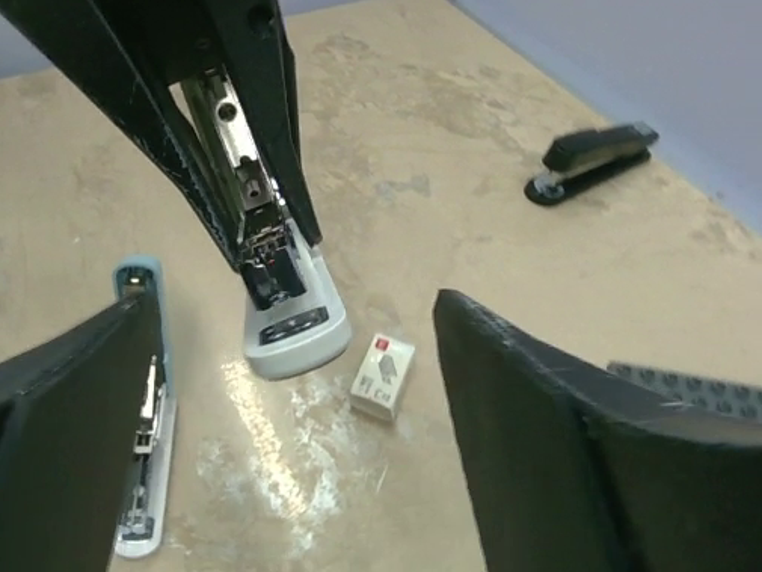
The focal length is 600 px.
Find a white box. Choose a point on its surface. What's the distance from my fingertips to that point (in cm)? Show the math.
Where the fingertips would meet: pixel (293, 304), depth ≈ 14.9 cm
White box: pixel (379, 382), depth ≈ 40.7 cm
Forward = object depth − fingertip depth = 40.7 − 14.9 = 25.8 cm
Right of the fingertips ≈ 5.7 cm
Down from the fingertips ≈ 8.5 cm
Straight-line distance = √(forward² + right² + down²) = √(25.8² + 5.7² + 8.5²) = 27.8 cm
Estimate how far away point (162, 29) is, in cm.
17.7
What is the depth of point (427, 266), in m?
0.50
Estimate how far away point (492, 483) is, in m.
0.10
